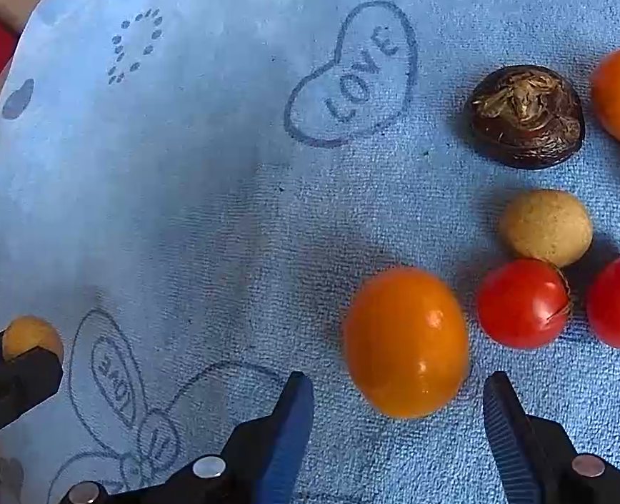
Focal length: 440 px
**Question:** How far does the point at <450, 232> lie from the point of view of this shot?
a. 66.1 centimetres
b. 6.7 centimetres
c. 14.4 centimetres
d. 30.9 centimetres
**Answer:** c.

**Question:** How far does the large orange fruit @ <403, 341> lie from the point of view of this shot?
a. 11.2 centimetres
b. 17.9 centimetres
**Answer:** a.

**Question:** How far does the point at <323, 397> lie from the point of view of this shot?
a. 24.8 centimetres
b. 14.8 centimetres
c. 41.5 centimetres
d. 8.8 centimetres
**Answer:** b.

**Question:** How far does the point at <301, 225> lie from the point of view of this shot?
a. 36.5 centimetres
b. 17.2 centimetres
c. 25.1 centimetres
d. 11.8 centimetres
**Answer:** b.

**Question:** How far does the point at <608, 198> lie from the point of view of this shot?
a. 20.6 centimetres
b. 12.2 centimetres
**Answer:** b.

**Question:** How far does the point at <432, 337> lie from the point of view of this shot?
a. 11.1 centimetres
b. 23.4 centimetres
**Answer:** a.

